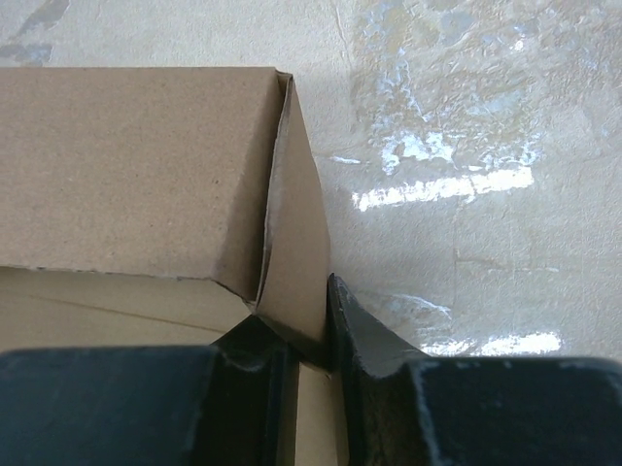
### Distance from the spot at pixel (330, 73) to the spot at pixel (159, 79) (centimetres)?
9.8 cm

### Report the depth value at the spot at pixel (409, 246). I need it in centimetres.
16.0 cm

### Judge whether the spot at pixel (159, 79) lies more than 4 cm away from the camera. (yes/no)
Yes

### Work out how far the spot at pixel (44, 207) is from the camera's viewpoint. I need it in centimetres.
7.4 cm

### How far back is the spot at pixel (435, 236) relative to the spot at pixel (254, 240), as seen by the camera (centimetres)?
7.9 cm

